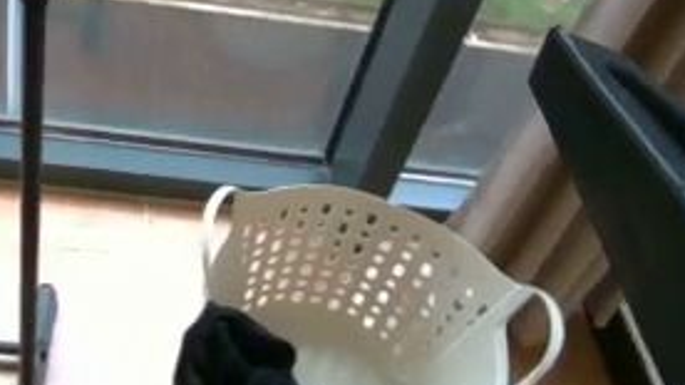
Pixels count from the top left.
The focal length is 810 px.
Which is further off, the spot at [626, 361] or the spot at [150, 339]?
the spot at [626, 361]
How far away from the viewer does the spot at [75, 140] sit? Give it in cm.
143 cm
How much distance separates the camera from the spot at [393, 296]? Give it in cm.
125 cm
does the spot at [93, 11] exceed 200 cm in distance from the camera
no
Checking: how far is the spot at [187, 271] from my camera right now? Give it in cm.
135 cm
